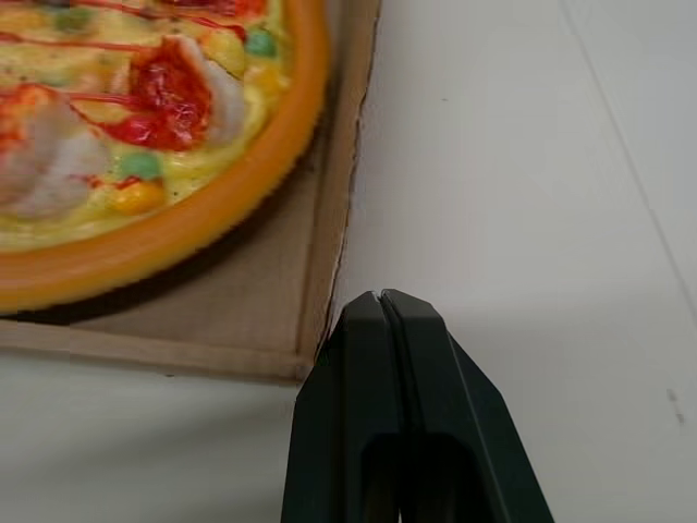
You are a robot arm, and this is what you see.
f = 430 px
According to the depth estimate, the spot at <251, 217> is 5 inches from the camera.
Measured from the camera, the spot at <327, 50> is 5 inches away.
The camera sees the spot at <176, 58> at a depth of 5 inches.
